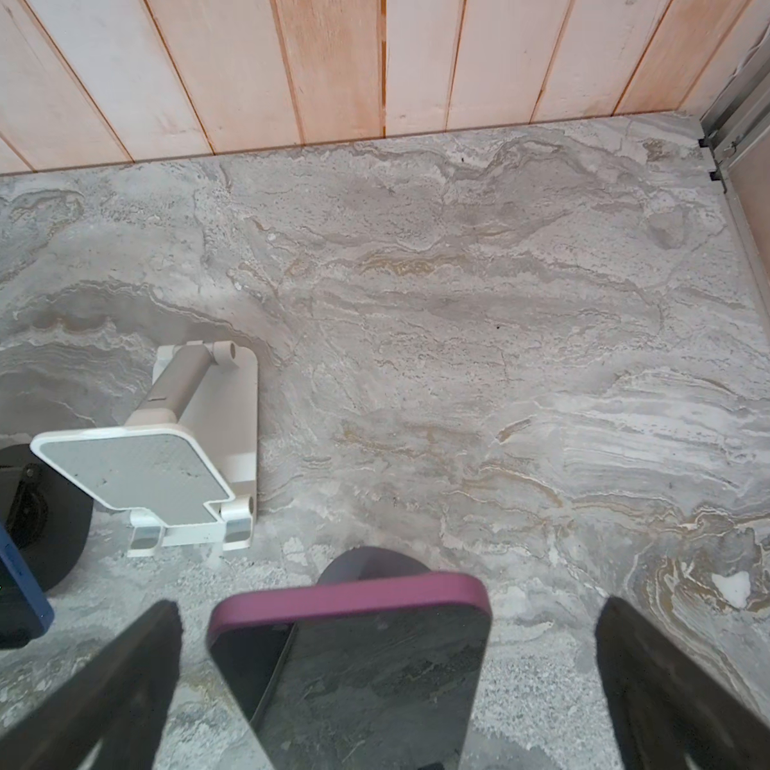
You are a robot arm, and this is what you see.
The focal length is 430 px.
Input: For the longest reach from an image edge to the white stand at (171, 466), should the arm enter from the right or left edge?
Output: right
Input: If you were moving the white stand at (171, 466) instead, would you move it right or left, as the camera sees it, to put it dead centre?
Output: right
